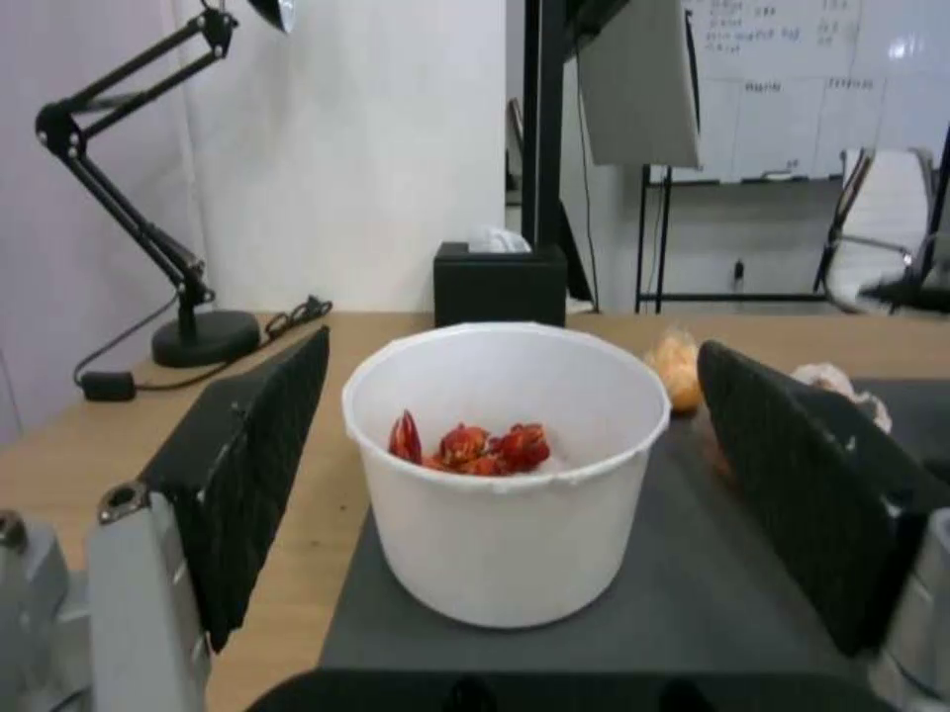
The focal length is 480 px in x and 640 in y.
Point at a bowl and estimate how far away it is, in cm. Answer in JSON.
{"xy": [505, 485], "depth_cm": 24.7}
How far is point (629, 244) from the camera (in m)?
3.03
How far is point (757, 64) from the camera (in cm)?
260.3
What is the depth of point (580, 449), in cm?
41.0
